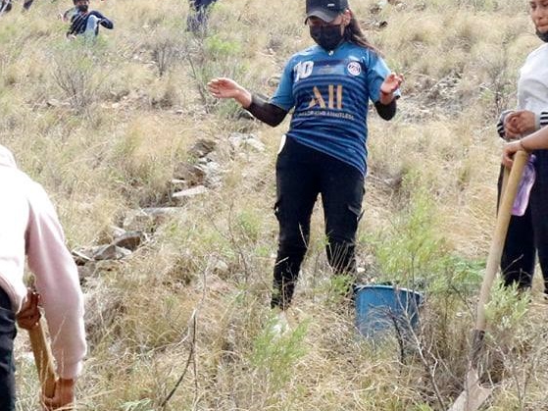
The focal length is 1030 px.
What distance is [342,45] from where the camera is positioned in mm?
5254

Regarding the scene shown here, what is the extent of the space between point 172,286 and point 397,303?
5.02 feet

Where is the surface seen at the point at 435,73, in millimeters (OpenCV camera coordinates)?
(1779, -1442, 11386)

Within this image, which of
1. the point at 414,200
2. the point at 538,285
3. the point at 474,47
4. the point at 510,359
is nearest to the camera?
the point at 510,359

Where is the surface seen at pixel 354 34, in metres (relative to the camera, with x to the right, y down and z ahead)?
(0.41, -0.86, 5.25)

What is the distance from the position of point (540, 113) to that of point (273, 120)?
1.55 metres

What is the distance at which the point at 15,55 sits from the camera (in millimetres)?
13185

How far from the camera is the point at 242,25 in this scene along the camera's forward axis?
15.0 m

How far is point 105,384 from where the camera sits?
4.28 meters

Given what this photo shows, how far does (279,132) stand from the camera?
9.60 meters

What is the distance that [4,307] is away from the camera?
2.74m

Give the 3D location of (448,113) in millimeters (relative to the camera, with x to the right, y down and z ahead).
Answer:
(1679, -877, 9940)

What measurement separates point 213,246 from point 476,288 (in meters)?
1.76

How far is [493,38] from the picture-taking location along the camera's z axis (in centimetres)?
1248

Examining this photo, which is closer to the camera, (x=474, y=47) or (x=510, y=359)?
(x=510, y=359)

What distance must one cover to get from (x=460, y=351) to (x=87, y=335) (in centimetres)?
183

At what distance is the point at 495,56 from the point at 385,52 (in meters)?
1.54

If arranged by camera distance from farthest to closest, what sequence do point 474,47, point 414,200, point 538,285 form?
point 474,47
point 414,200
point 538,285

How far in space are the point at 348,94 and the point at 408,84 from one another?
20.1 ft

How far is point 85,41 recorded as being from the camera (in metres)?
13.1

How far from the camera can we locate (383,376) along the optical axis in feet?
13.6

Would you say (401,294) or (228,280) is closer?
(401,294)
